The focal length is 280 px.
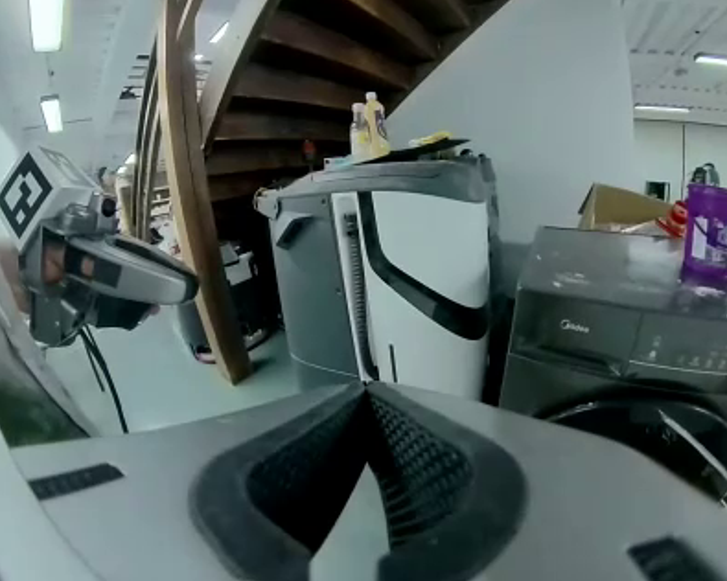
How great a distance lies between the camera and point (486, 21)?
117.1cm

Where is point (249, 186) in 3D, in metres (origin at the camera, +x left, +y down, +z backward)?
(0.765, -0.677, -1.685)

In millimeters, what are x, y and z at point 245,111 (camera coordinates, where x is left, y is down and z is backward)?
(633, -931, -1219)

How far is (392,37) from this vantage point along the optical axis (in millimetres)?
1148

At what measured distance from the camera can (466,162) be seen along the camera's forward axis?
2.249 ft

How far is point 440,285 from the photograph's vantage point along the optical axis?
70.4 cm

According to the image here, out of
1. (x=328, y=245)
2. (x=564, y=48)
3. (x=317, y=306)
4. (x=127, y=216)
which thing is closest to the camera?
(x=328, y=245)

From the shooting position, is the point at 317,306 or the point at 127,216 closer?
the point at 317,306

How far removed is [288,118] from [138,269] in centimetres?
164.1

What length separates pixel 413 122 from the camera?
171.6 cm

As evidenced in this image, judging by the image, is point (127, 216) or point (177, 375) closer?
point (177, 375)

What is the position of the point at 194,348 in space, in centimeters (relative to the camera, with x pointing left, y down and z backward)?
(117.7, 42.8, -178.2)

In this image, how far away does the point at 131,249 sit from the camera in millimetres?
195

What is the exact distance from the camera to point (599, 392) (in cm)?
39.6

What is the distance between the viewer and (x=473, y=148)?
5.148 ft

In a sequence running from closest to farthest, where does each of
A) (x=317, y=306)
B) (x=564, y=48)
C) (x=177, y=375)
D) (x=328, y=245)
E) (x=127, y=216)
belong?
(x=328, y=245)
(x=317, y=306)
(x=564, y=48)
(x=177, y=375)
(x=127, y=216)

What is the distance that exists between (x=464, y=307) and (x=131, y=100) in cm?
407.6

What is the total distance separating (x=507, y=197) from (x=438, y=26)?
3.903ft

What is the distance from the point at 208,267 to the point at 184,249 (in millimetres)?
157

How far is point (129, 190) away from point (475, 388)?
3530 millimetres

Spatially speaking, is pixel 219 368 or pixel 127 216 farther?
pixel 127 216

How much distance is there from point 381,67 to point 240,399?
2.119m

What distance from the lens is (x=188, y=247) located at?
1.240 metres
